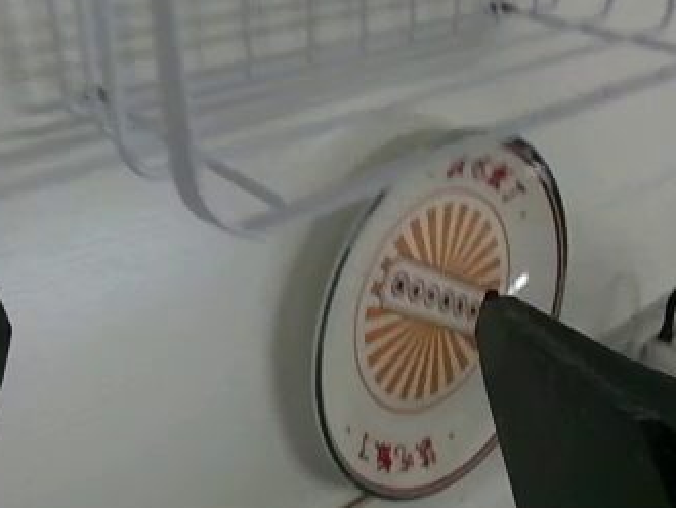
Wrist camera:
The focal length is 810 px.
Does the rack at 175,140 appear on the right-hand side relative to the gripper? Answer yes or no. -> no
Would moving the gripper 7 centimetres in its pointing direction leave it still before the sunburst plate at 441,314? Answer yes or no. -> yes
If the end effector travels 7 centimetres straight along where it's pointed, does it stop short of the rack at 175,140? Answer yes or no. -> yes
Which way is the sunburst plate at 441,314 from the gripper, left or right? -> right
